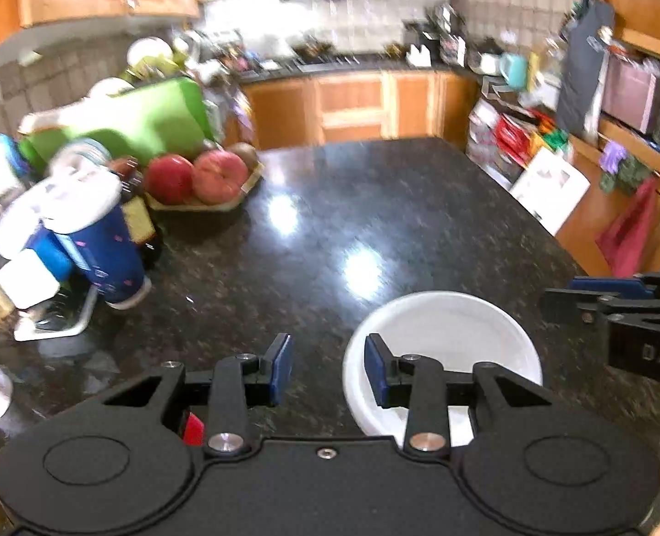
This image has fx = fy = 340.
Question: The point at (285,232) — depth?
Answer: Close to 41.9 centimetres.

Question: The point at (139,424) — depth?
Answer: Close to 6.0 centimetres.

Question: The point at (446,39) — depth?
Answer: Close to 211.5 centimetres.

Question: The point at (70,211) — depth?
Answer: Close to 24.0 centimetres.

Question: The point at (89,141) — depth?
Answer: Close to 42.5 centimetres.

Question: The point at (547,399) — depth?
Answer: Close to 7.0 centimetres.

